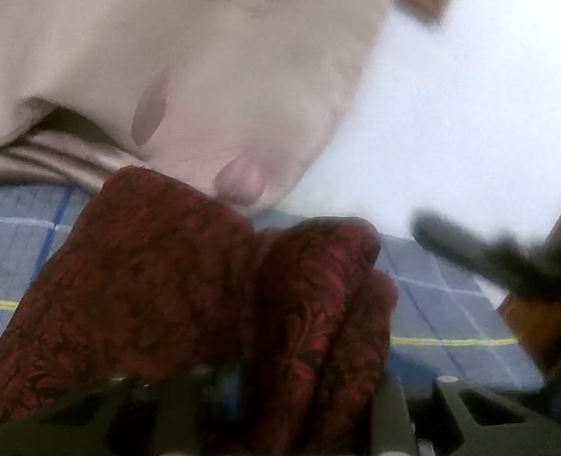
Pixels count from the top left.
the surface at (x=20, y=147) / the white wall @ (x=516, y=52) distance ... 27.2 inches
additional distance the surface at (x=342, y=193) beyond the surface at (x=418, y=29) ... 4.6 inches
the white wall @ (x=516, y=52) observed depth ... 18.4 inches
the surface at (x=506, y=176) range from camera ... 23.3 inches
